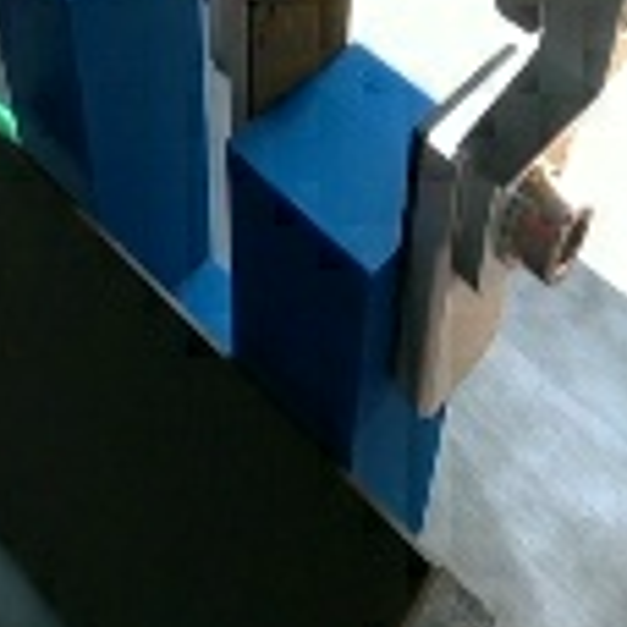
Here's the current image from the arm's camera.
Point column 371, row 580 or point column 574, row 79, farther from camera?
point column 371, row 580
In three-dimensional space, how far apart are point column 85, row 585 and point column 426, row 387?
71 millimeters
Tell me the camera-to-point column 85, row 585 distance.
154 millimeters
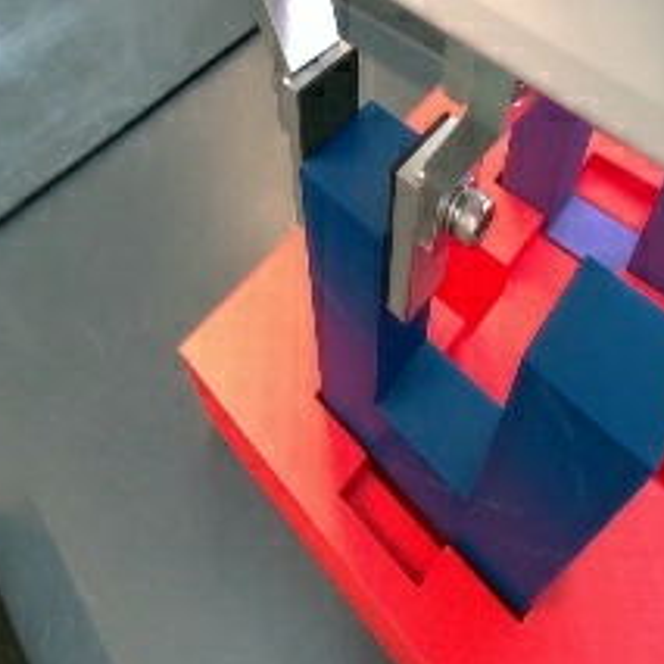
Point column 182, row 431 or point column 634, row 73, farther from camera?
point column 182, row 431
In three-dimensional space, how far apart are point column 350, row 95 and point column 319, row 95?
12 millimeters
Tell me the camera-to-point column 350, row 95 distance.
140 millimeters
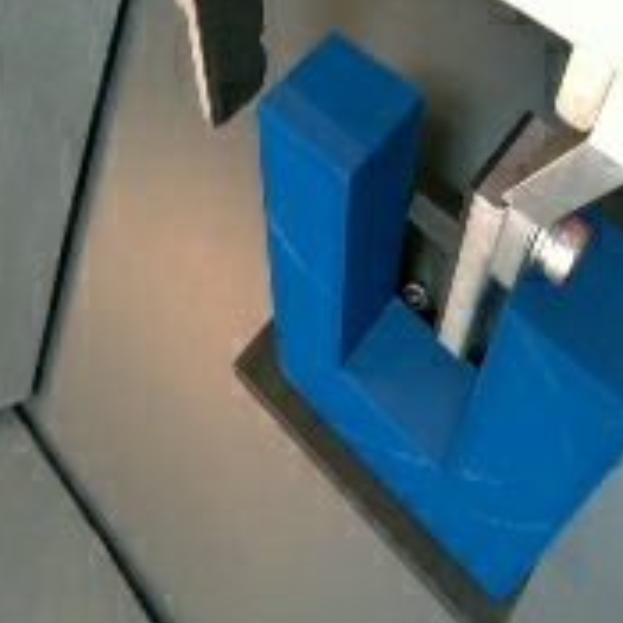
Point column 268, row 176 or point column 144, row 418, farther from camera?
point column 144, row 418
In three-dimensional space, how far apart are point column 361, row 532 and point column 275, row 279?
104 millimeters
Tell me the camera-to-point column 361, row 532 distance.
242 millimeters
